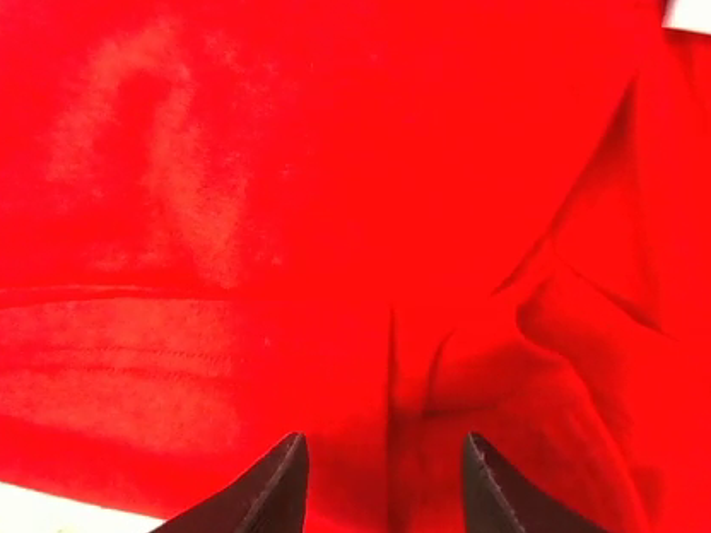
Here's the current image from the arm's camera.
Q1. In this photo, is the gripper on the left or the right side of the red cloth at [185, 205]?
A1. Right

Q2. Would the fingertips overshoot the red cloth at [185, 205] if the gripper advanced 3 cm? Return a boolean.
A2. False

